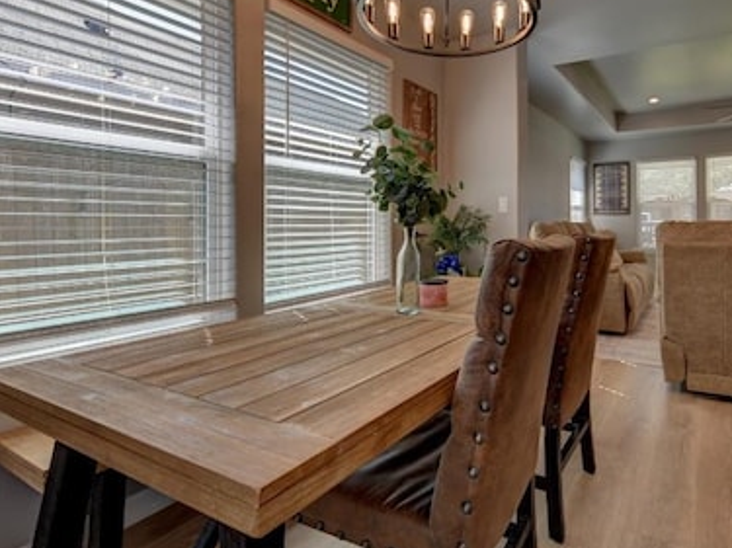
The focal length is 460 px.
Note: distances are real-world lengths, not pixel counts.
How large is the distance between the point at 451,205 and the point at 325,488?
3058mm

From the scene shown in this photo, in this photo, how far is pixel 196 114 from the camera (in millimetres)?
2091

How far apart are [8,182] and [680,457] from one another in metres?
2.71

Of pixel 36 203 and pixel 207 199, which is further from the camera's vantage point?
pixel 207 199

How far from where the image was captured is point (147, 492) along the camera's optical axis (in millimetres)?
1968

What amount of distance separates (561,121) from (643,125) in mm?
1422

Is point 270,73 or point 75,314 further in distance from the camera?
point 270,73

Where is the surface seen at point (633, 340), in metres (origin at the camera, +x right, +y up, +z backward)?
(2.29, -0.56, -3.56)

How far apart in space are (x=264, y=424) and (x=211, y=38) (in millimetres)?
1853

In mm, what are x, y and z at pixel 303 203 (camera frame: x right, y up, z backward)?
(-295, 402, -2626)

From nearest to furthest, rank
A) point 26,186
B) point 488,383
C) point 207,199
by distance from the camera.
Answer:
point 488,383 → point 26,186 → point 207,199

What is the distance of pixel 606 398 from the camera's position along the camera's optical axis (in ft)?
8.35

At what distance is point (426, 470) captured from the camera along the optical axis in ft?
3.57

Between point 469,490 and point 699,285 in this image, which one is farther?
point 699,285

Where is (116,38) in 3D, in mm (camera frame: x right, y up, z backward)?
(-862, 870, -1824)

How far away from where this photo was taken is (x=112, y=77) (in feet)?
6.01

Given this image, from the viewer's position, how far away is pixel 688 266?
2.27 meters

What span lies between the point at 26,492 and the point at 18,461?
25 cm

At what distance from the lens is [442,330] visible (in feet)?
4.56

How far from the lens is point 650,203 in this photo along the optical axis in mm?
6570

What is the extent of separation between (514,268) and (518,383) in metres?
0.25

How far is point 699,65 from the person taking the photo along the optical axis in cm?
403

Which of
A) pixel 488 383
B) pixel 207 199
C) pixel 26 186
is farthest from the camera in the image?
pixel 207 199
